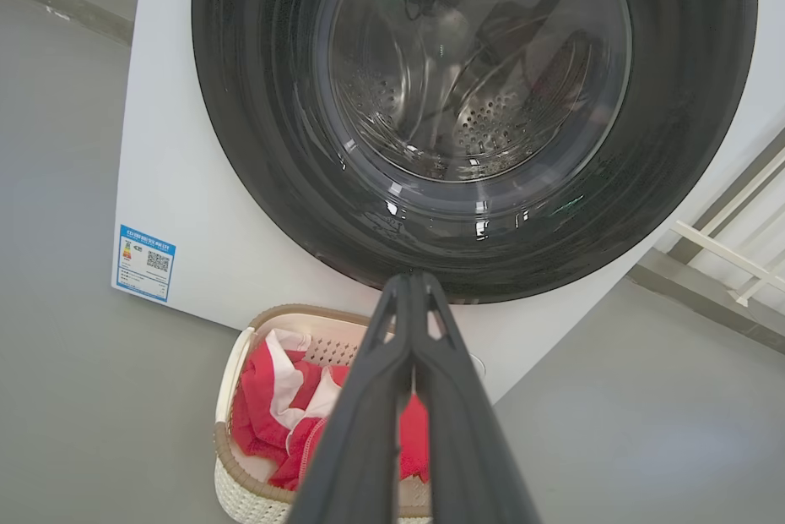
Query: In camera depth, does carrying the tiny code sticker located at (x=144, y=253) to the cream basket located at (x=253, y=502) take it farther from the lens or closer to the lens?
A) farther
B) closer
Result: B)
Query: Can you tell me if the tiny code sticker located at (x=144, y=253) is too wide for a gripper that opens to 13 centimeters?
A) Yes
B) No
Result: B)
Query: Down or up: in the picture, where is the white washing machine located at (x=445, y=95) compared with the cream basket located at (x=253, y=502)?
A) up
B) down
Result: A)
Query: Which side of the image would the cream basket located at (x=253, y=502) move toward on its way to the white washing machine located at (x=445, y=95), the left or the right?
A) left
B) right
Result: B)
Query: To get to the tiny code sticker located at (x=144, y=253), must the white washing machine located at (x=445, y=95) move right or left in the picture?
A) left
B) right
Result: A)
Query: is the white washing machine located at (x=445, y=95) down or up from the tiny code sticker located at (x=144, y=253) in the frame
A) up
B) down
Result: A)
